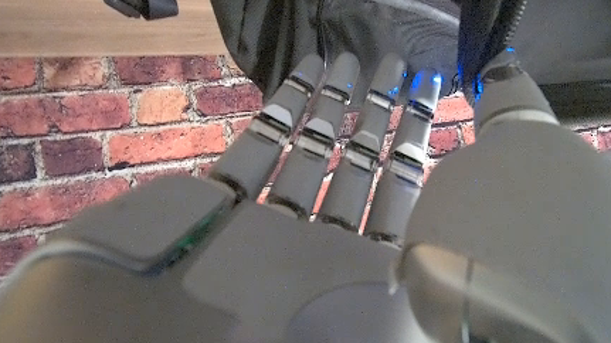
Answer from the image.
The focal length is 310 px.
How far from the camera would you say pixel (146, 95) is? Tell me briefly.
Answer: The camera is 63.4 cm from pixel (146, 95).
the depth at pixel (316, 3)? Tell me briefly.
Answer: I'd say 21.8 cm.
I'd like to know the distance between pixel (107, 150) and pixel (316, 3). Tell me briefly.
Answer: Just about 54.6 cm.
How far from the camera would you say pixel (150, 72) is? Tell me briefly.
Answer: Depth: 63.4 cm.
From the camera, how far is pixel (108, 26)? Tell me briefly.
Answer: That's 50.0 cm.
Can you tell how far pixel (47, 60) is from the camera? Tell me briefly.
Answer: Looks like 60.9 cm.
